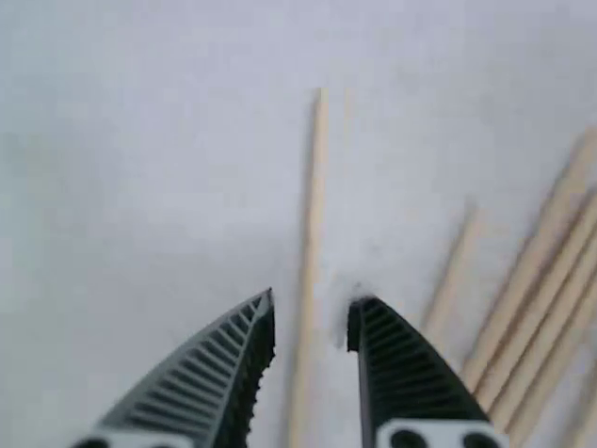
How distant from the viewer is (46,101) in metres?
0.191

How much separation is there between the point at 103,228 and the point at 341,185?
108 mm

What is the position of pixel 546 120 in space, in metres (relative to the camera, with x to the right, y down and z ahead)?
(0.102, -0.043, 0.177)

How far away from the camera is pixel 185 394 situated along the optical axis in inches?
3.61

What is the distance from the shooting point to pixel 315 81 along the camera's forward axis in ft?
0.595

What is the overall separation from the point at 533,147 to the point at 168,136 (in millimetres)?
154

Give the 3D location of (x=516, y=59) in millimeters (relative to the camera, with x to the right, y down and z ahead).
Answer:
(89, -67, 176)

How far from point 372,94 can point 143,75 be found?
0.100 metres

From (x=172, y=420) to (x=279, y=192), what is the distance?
0.115 meters

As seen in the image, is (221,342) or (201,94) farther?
(201,94)

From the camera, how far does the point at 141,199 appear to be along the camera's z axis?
188 mm

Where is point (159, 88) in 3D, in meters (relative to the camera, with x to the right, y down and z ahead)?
(-0.061, -0.059, 0.185)

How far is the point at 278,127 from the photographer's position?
0.600 ft

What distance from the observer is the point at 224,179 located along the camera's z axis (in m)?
0.184

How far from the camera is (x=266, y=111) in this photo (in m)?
0.182

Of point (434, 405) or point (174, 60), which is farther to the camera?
point (174, 60)

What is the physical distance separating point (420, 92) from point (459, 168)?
3.6cm

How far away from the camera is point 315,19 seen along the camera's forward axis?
18.0 centimetres

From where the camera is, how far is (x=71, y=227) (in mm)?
193

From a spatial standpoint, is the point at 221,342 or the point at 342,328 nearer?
the point at 221,342

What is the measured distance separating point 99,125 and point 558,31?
0.649ft
